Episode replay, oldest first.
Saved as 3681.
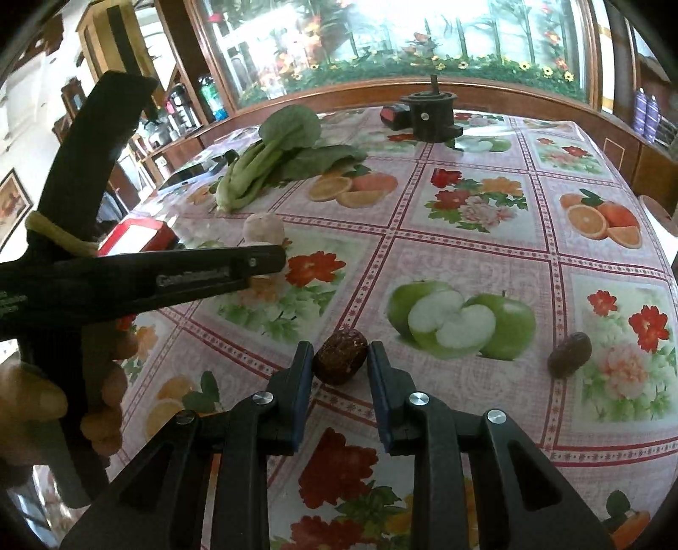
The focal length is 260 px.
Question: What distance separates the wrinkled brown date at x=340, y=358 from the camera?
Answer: 11.0cm from the camera.

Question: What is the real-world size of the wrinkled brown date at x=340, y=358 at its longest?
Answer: Best guess, 2.9cm.

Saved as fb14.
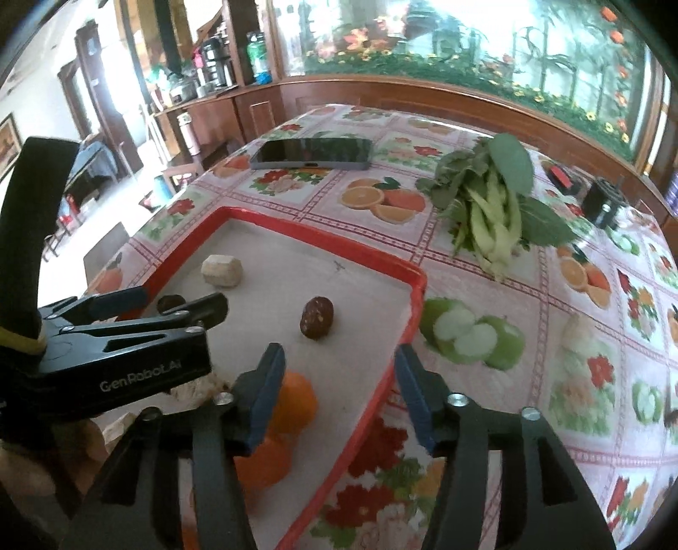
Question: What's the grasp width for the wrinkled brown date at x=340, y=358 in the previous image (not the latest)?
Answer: The wrinkled brown date at x=340, y=358 in the previous image (not the latest): about 2.0cm.

